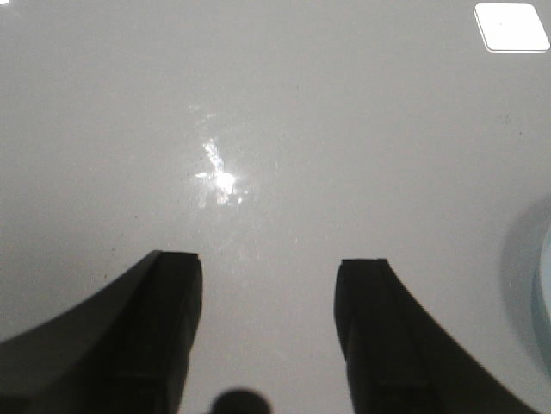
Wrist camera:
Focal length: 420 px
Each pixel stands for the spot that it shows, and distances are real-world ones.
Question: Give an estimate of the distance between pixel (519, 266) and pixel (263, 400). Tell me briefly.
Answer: Just about 20.9 centimeters.

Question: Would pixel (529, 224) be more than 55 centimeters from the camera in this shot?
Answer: No

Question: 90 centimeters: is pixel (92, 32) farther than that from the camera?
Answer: No

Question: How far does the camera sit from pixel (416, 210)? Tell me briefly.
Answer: 33.7 centimeters from the camera.

